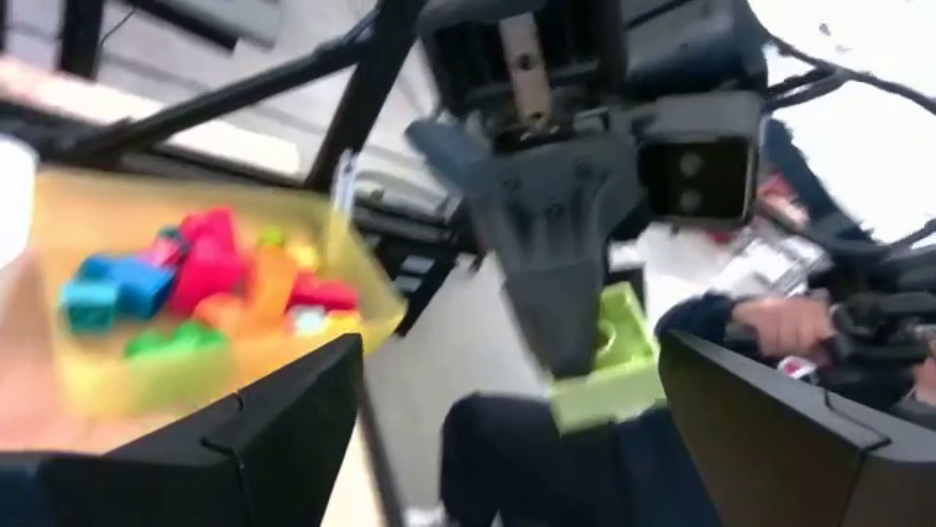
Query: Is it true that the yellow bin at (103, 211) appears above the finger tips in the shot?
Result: Yes.
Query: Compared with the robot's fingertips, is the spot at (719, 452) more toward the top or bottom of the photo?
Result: The spot at (719, 452) is closer to the bottom edge than the robot's fingertips.
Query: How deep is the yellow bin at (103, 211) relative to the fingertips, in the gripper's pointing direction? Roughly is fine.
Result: Only counting the approach direction, the yellow bin at (103, 211) is forward of the fingertip plane by 12 inches.
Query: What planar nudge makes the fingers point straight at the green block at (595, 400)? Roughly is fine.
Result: Before approaching the green block at (595, 400), the arm must first move 1 inch to the right and 1 inch down.
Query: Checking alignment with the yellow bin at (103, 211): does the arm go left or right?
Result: To grasp the yellow bin at (103, 211), the jaws have to slide left.
